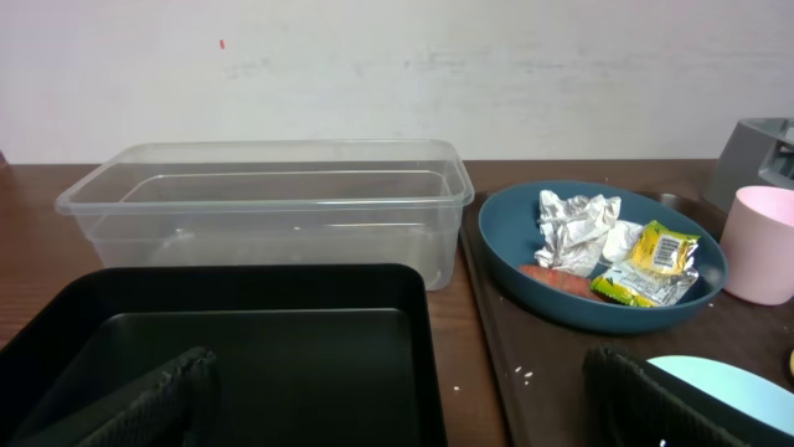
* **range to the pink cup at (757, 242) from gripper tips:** 36.3cm
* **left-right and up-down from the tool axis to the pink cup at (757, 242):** right by 28.6cm, down by 8.1cm
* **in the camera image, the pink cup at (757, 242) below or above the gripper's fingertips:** above
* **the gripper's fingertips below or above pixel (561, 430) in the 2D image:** above
